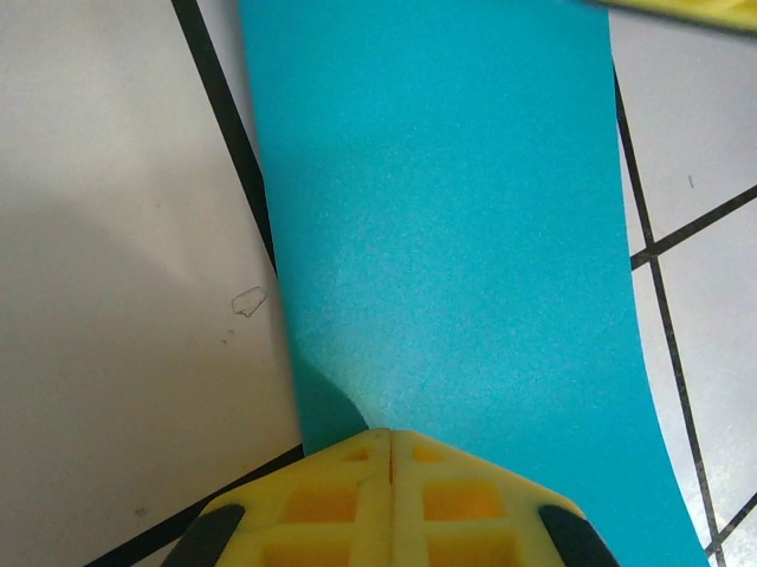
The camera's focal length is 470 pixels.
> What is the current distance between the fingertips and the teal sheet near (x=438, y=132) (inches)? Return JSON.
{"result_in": 2.6}
